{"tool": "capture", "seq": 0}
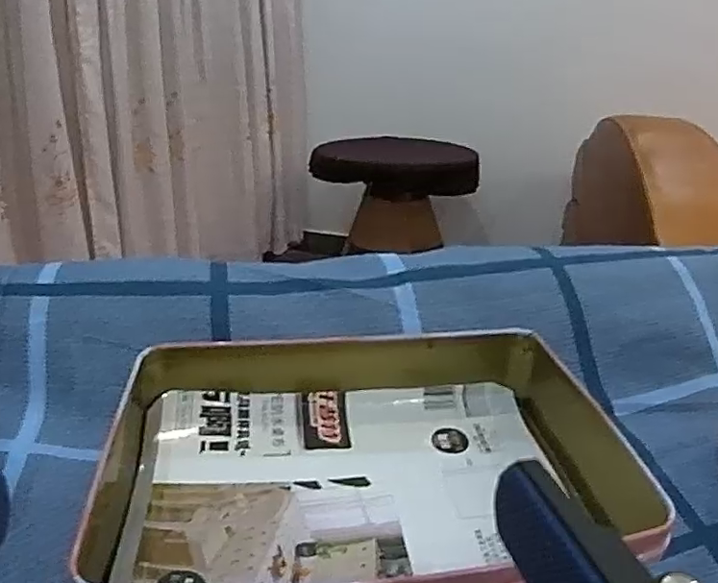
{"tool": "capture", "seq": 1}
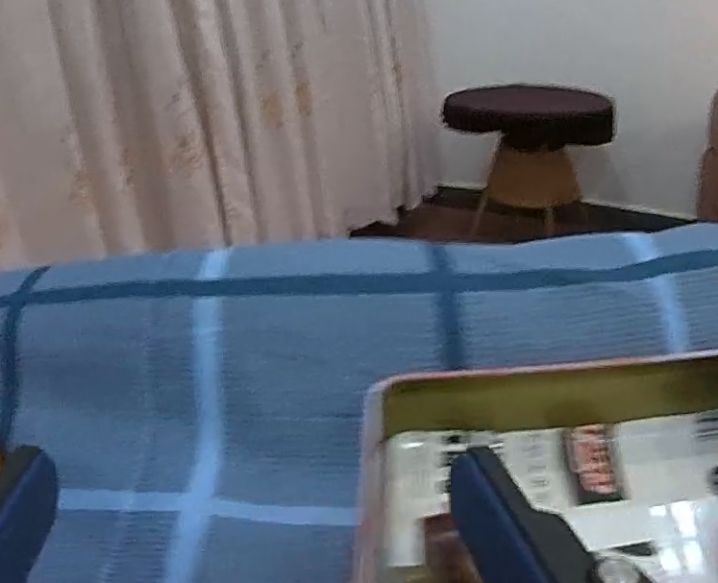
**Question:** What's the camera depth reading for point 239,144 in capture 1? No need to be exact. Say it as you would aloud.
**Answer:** One hundred forty-six centimetres

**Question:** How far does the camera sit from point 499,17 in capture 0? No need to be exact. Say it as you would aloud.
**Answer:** Two hundred twenty-two centimetres

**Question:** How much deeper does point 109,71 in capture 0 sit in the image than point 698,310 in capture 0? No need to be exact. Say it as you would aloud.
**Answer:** One hundred two centimetres

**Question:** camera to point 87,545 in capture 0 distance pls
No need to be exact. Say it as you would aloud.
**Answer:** Sixteen centimetres

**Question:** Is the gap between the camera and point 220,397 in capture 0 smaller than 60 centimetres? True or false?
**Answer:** True

